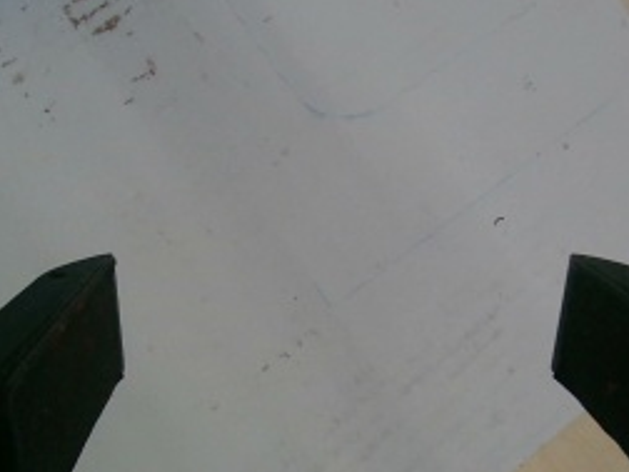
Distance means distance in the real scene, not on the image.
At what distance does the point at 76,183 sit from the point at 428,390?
0.207 meters

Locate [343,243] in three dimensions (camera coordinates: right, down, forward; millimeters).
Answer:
(15, 4, 285)

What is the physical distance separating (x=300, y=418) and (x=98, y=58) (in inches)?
8.36

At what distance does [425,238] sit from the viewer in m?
0.292

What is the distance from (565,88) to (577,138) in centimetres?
3.0

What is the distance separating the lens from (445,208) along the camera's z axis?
29.7cm

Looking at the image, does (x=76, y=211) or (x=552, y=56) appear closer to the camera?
(x=76, y=211)

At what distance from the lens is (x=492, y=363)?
28.7 centimetres

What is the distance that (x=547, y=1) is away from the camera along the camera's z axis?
33.0cm

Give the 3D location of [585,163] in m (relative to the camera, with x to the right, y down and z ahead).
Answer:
(0.153, -0.041, 0.315)

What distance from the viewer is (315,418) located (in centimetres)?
26.7

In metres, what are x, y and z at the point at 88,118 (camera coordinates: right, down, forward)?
(-0.116, -0.060, 0.275)

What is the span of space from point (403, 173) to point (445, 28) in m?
0.091

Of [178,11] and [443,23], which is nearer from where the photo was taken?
[178,11]

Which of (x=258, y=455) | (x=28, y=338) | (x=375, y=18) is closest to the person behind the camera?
(x=28, y=338)

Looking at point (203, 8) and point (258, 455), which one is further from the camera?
point (203, 8)

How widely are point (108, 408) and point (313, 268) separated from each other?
0.121 m

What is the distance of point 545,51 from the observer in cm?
32.4

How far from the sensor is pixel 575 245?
30.5 cm

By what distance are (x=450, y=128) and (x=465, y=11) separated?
7.3cm

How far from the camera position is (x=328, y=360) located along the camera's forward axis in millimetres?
273

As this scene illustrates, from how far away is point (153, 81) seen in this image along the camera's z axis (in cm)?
28.3

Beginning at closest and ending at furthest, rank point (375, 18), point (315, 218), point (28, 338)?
point (28, 338) → point (315, 218) → point (375, 18)
